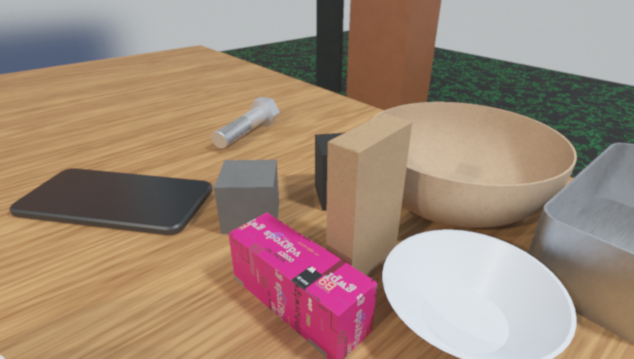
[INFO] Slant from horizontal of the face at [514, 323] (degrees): 46
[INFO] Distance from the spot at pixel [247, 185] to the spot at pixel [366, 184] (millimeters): 105
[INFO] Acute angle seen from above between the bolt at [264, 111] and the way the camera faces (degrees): 24
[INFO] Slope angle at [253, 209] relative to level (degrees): 90
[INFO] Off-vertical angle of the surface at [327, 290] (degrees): 90
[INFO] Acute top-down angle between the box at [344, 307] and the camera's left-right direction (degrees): 44
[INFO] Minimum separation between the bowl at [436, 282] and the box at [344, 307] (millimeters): 6
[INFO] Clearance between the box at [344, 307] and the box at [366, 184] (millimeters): 9
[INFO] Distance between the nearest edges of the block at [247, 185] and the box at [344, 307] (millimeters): 27
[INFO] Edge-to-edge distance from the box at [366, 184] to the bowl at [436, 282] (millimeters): 12
